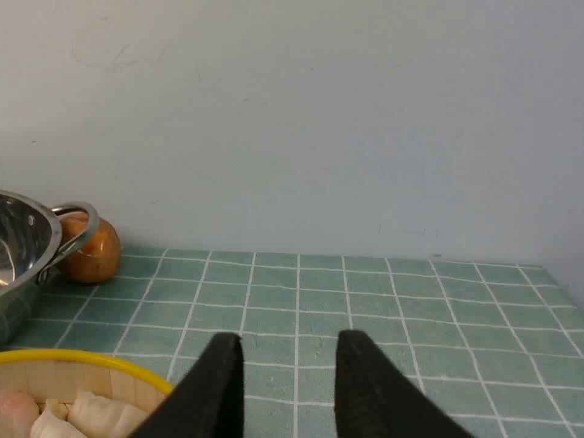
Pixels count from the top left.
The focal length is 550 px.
Please report the distance between the lens and the spot at pixel <479, 148>.
55.4 cm
Find the depth of the spot at pixel <157, 196>.
57.8 cm
Guess how far the spot at pixel <281, 219> is from the lens.
58.9 cm
Depth to the spot at pixel <471, 64>, please.
52.0 cm
How much distance lies between the spot at pixel <281, 219> and the spot at pixel <188, 75>, point to point?
17.5 cm
Distance of the spot at pixel <479, 148> relative to the spot at pixel <331, 354>?
25.9 cm
